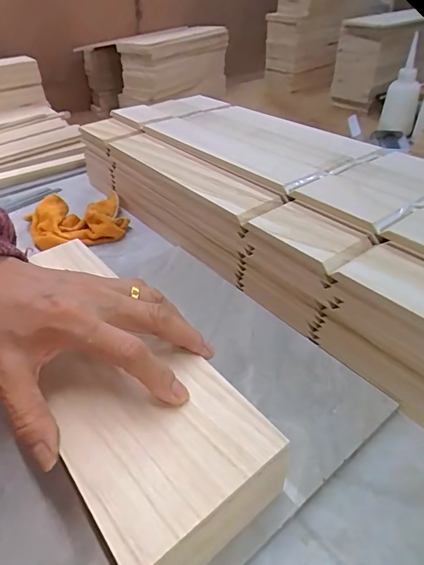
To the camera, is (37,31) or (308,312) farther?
(37,31)

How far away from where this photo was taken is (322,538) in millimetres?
238

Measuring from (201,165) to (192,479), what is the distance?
1.141 feet

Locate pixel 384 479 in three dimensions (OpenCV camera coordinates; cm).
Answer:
(11.8, 13.5, 26.3)

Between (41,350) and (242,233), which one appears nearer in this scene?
(41,350)

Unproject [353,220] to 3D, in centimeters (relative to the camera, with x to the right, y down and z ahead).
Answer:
(12.0, -5.2, 32.6)

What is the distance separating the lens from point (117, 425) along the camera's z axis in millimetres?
226

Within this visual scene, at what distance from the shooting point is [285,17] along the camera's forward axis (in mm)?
1008

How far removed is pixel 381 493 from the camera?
257 mm

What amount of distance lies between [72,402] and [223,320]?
0.174m

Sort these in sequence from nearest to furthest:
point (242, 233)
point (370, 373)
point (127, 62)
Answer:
point (370, 373) < point (242, 233) < point (127, 62)

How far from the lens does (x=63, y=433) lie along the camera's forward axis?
0.225m

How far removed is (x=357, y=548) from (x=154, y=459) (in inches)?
5.43

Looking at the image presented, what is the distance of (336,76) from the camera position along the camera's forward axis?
91.4 cm

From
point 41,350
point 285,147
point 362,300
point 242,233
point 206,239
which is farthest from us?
point 285,147

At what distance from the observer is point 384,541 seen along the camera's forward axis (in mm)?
236

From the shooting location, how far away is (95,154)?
58.6cm

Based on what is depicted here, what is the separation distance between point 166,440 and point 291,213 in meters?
0.232

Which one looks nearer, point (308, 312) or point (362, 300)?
point (362, 300)

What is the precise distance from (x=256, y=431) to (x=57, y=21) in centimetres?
108.6

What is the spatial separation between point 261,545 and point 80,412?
0.442ft

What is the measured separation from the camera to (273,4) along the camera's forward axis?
1016 mm

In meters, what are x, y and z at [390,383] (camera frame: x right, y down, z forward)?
(0.136, 0.077, 0.295)
